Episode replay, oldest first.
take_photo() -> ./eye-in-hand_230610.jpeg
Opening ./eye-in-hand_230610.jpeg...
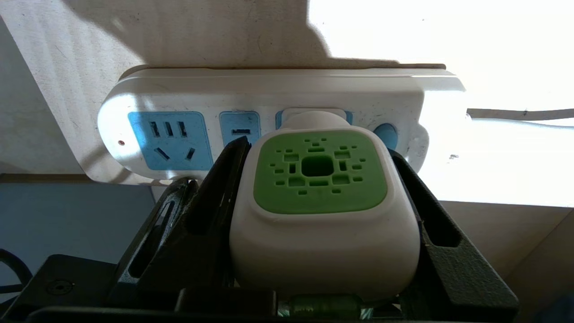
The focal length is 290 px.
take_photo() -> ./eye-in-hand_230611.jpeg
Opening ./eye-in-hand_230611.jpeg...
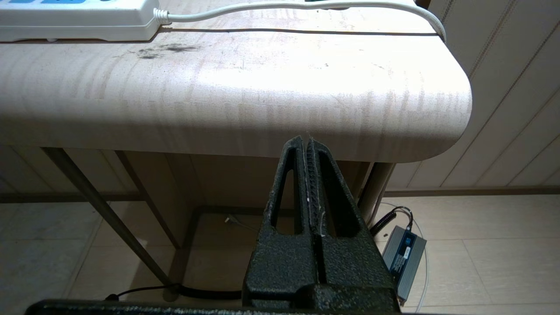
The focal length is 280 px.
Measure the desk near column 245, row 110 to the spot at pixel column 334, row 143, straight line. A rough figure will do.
9cm
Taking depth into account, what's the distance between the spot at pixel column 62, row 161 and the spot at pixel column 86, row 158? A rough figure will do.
59cm
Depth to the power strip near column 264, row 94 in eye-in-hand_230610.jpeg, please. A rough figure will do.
12cm
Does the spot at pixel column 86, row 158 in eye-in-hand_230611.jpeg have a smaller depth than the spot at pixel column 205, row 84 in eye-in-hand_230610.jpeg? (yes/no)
no
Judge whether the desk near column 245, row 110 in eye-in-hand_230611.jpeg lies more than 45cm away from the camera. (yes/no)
no
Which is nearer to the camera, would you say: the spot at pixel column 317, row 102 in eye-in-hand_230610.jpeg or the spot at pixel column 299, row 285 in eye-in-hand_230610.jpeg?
the spot at pixel column 299, row 285 in eye-in-hand_230610.jpeg
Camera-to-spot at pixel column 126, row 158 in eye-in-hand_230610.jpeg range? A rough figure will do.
14cm
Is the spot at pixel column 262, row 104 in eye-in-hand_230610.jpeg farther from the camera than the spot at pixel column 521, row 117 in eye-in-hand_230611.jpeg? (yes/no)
no
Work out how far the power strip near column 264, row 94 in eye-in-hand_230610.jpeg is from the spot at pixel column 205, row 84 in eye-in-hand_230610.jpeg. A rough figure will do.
3cm
